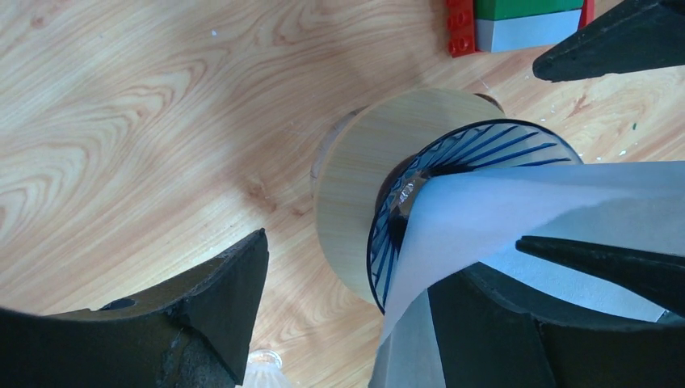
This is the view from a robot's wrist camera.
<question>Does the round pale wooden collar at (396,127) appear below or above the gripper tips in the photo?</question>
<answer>Above</answer>
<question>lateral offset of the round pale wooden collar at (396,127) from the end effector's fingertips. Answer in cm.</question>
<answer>Right: 2.4 centimetres</answer>
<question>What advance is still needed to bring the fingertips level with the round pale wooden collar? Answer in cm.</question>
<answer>4.9 centimetres</answer>
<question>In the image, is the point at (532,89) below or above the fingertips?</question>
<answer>Above</answer>
